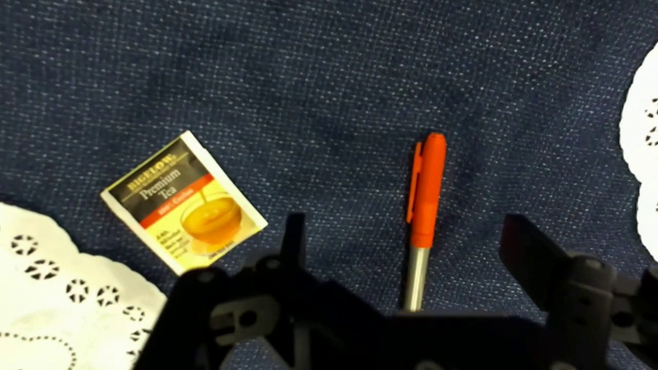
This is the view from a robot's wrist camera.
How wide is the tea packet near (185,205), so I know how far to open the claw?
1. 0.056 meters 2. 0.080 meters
1.
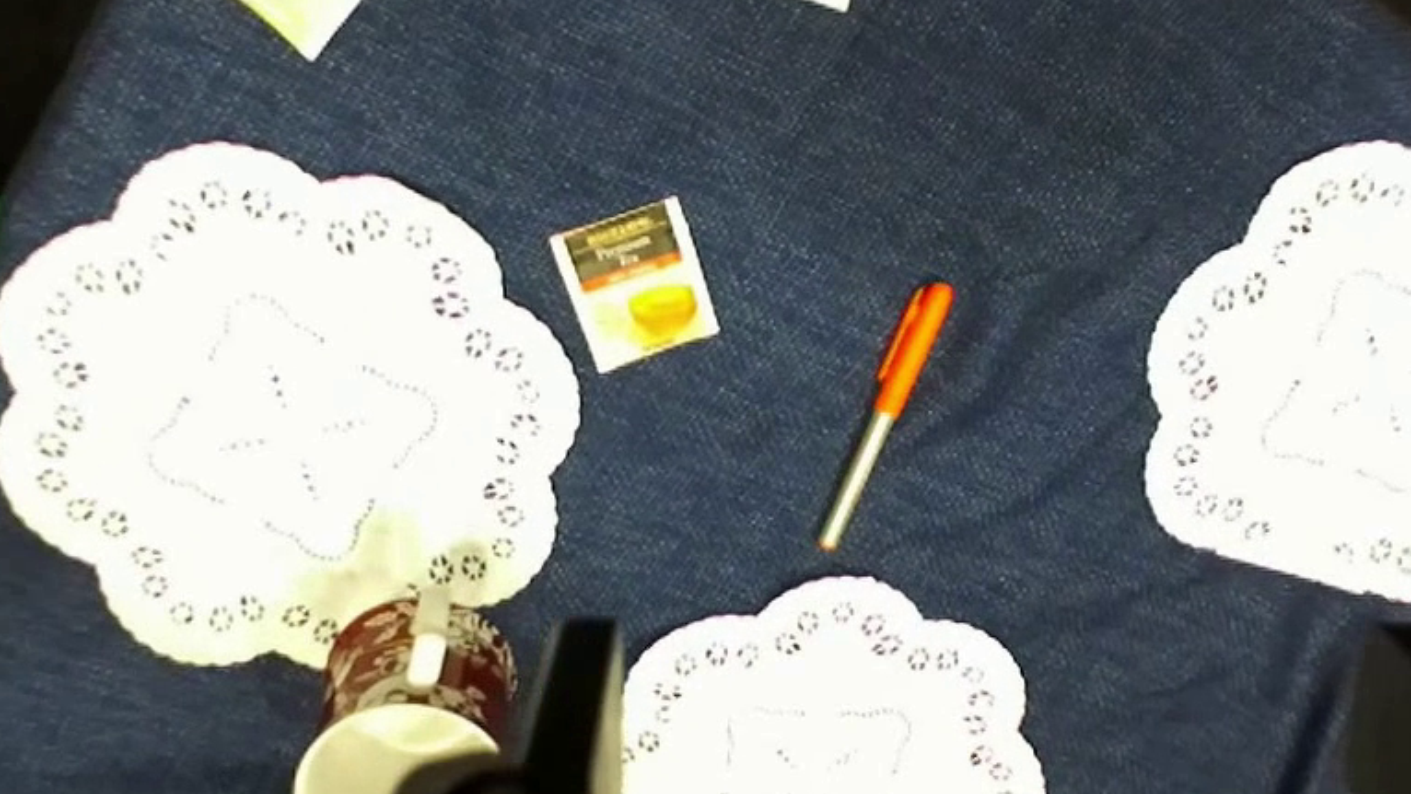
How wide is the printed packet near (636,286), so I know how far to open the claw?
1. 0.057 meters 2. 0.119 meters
1.
